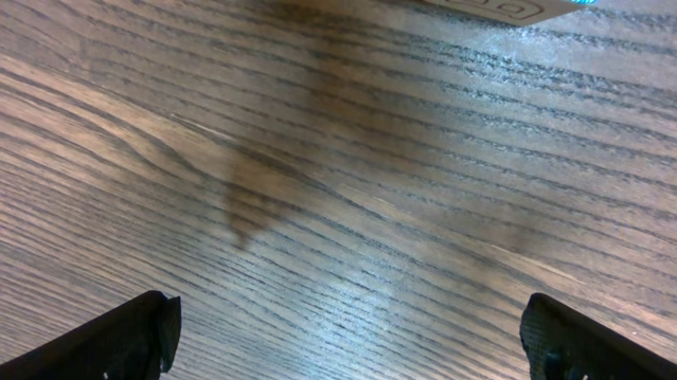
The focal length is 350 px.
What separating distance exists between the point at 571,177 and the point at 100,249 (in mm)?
165

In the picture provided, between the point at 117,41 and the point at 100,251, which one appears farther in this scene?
the point at 100,251

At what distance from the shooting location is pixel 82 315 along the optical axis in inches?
5.54

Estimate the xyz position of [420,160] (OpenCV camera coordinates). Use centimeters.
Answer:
(2.5, -0.9, 10.6)

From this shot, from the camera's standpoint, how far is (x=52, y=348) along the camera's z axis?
0.06 meters

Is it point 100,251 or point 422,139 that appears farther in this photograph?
point 100,251

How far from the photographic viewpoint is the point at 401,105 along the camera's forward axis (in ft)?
0.33

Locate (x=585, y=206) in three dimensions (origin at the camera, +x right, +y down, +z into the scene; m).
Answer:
(0.076, 0.005, 0.104)

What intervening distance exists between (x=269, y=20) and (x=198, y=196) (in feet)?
0.20

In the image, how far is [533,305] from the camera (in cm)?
8.8

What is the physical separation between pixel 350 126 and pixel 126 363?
8.4cm

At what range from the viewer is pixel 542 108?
0.10m

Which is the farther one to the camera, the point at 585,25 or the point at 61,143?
the point at 61,143

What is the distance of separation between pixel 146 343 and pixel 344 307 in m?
0.07

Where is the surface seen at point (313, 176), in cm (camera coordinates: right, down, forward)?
(-0.8, -0.4, 11.1)

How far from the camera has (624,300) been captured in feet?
0.37

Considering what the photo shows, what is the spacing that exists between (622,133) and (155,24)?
14.0cm

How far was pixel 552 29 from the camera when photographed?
0.299 ft

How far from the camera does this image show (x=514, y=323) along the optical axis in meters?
0.12

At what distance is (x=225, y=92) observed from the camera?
106 mm
